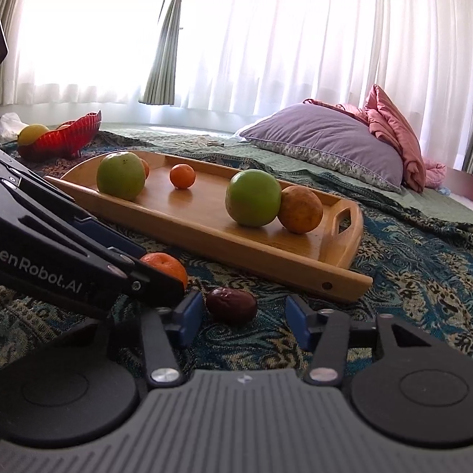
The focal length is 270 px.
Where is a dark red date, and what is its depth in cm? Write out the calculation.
Location: (231, 304)
Edges: (226, 324), (234, 288)
Apparent size = √((234 − 226)² + (324 − 288)²) = 37 px
Actual size ≈ 2.2 cm
Depth = focal length × actual size / apparent size = 270 × 2.2 / 37 = 16.1 cm
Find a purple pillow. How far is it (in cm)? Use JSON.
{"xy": [325, 142], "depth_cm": 91.9}
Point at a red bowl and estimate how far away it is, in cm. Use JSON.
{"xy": [63, 136], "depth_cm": 42.5}
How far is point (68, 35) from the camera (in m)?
0.938
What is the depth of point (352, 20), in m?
1.233
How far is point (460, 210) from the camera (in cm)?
76.3
